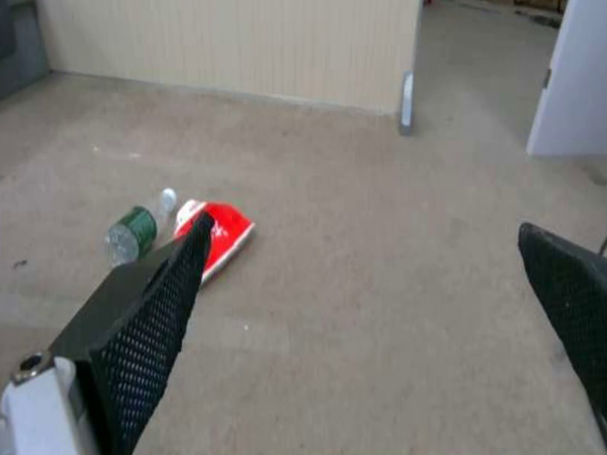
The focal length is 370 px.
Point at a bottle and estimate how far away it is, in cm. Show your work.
Pixel: (132, 234)
Endpoints: (108, 257), (176, 198)
Size in pixels = sqrt((176 - 108)**2 + (257 - 198)**2) = 90 px
Physical size ~ 16.2 cm
Distance from the camera = focal length * physical size / size in pixels = 370 * 16.2 / 90 = 66.6 cm
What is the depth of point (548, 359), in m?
0.577
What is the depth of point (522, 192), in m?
0.960
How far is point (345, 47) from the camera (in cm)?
118.1
